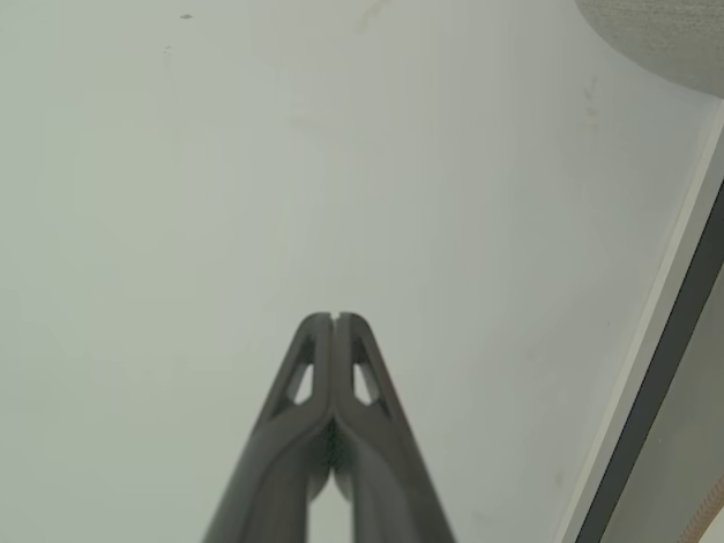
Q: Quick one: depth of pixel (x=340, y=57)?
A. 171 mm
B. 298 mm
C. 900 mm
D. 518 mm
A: D
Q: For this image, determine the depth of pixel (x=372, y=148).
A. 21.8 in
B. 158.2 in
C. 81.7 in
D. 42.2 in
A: A
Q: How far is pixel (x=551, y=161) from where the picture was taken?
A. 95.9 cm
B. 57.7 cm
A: B
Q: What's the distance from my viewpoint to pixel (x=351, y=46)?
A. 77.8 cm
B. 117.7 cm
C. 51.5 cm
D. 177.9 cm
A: C
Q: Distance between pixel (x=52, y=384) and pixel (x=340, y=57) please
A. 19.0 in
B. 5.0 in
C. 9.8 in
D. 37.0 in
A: A
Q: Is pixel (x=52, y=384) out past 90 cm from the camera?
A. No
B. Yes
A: A
